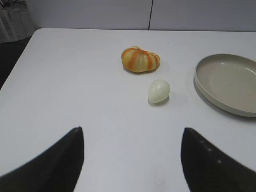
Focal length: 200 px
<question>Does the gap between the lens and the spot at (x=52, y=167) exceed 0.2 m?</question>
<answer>No.</answer>
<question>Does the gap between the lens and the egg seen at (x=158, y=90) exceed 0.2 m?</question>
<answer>Yes.</answer>
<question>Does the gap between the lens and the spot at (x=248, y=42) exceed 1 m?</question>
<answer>No.</answer>
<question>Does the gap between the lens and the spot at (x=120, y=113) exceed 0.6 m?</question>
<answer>No.</answer>
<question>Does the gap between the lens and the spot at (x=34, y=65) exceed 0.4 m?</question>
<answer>Yes.</answer>
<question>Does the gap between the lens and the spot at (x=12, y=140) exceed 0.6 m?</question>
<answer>No.</answer>
